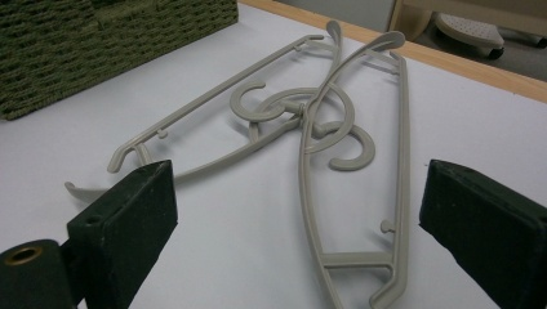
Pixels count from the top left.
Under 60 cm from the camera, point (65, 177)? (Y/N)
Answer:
Y
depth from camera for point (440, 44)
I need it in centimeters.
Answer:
Point (440, 44) sits about 161.7 cm away.
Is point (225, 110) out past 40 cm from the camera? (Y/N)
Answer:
N
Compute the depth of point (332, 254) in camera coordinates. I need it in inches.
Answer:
The depth is 7.7 in.
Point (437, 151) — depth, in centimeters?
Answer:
Roughly 27.7 cm from the viewpoint.
